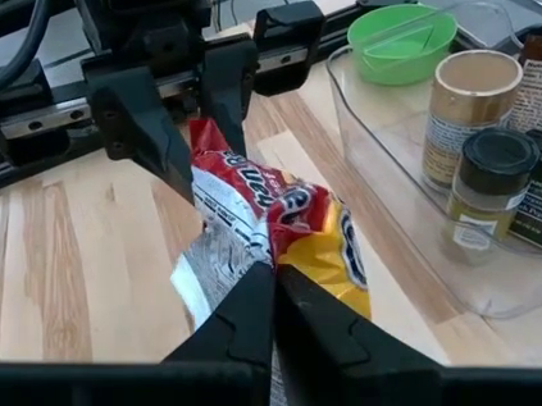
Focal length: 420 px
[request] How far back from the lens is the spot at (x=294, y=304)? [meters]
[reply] ~0.079 meters
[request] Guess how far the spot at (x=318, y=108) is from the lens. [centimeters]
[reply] ~51.8 centimeters
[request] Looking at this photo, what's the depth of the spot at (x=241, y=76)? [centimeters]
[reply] ~21.4 centimeters
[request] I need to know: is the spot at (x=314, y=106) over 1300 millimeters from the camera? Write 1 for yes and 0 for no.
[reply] 0
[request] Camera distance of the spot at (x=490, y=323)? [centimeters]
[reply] ~32.1 centimeters
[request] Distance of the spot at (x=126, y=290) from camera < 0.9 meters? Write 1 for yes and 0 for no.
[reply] 1
